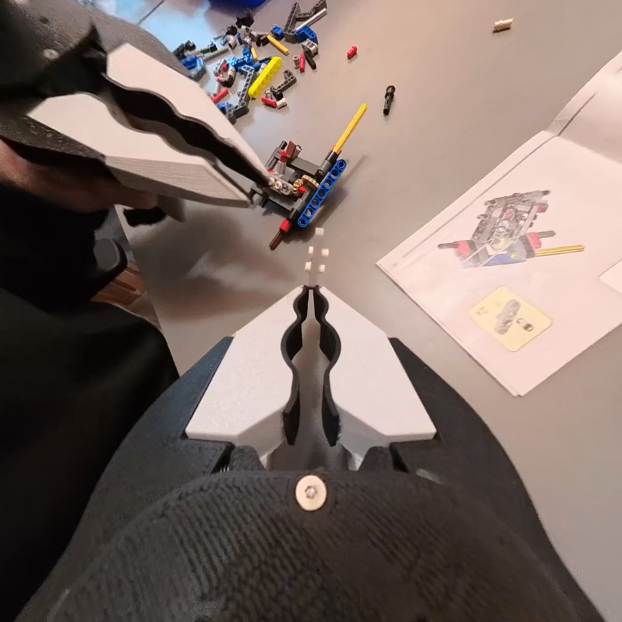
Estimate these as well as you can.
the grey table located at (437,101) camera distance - 20 cm.
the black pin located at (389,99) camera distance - 21 cm.
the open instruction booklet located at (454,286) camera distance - 15 cm.
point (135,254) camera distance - 26 cm.
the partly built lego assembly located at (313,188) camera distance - 20 cm.
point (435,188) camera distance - 18 cm.
